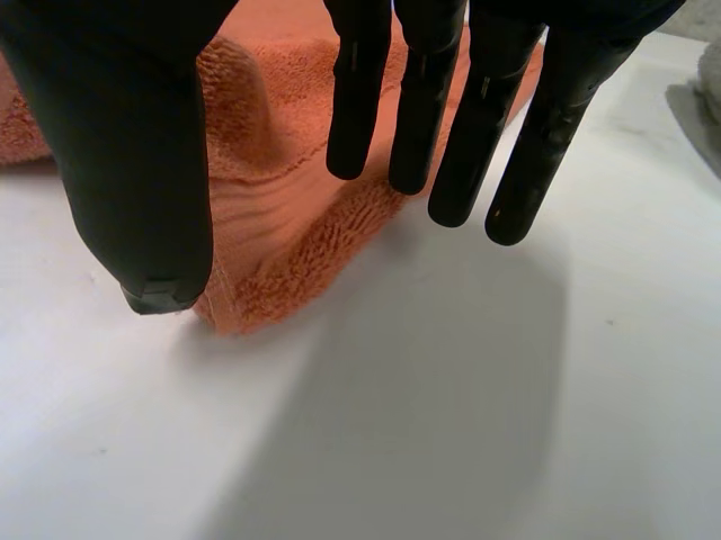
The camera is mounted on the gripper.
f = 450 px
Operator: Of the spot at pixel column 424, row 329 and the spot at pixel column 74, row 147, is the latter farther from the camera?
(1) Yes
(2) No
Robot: 2
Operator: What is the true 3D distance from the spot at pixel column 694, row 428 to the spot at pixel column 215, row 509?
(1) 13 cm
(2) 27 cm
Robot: 1
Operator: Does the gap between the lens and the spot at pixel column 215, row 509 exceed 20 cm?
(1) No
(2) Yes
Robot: 1
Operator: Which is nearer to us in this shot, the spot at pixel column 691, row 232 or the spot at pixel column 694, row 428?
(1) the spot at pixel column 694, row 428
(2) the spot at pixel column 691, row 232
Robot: 1
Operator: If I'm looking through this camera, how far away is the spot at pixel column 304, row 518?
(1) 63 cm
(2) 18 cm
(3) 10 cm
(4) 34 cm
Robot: 3
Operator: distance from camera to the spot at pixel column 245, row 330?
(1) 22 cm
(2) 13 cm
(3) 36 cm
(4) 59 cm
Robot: 2
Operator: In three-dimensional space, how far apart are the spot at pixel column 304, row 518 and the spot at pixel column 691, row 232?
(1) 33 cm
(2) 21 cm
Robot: 2
